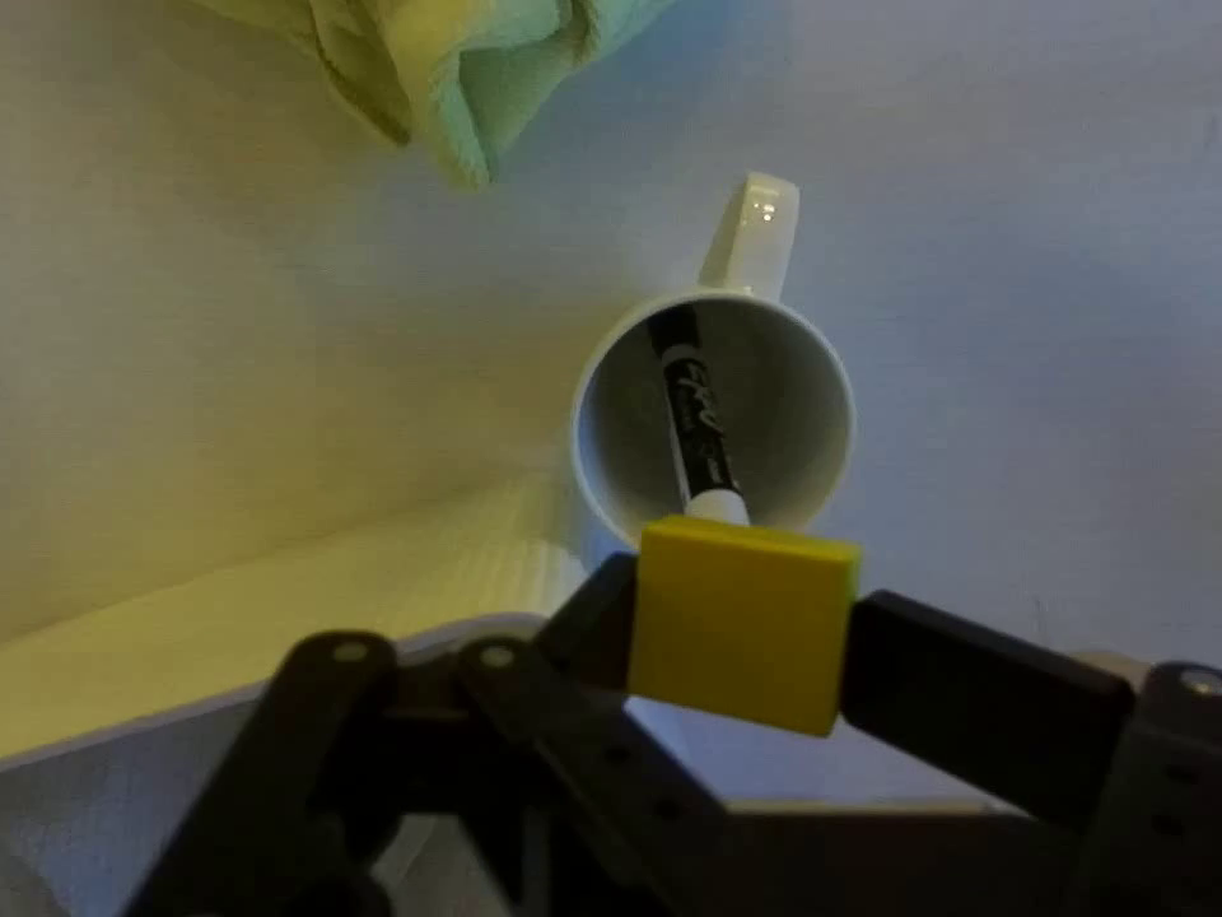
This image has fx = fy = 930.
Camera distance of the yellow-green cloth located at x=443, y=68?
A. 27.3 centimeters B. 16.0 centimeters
A. 27.3 centimeters
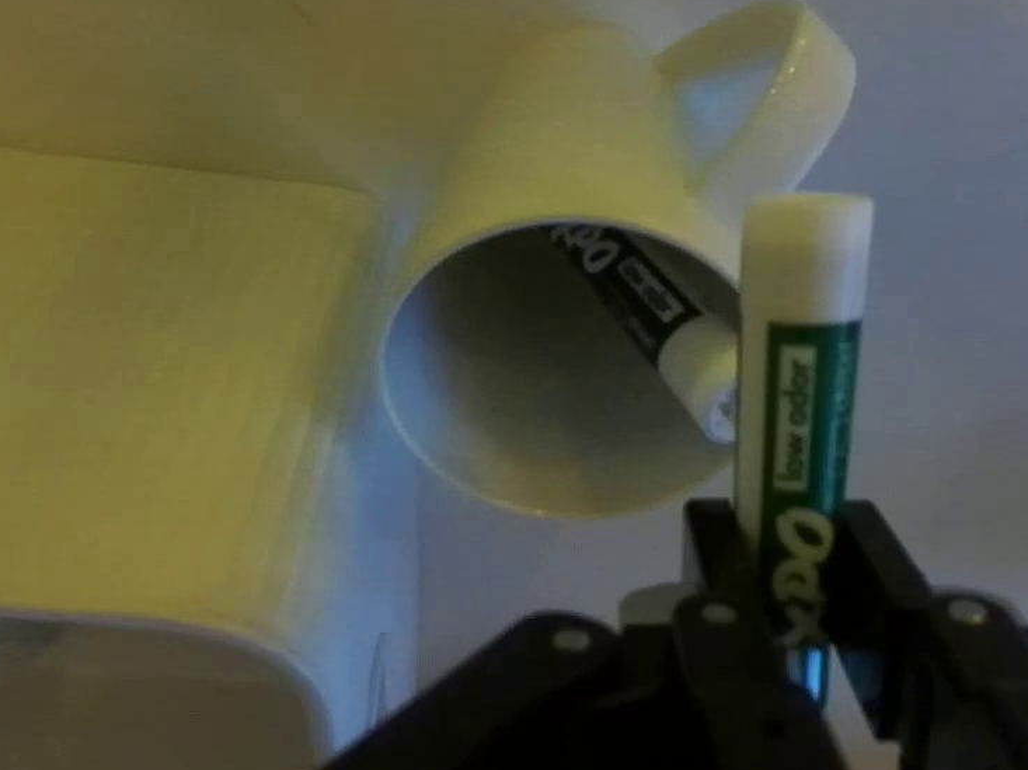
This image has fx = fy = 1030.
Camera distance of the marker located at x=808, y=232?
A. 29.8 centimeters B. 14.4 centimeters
B. 14.4 centimeters
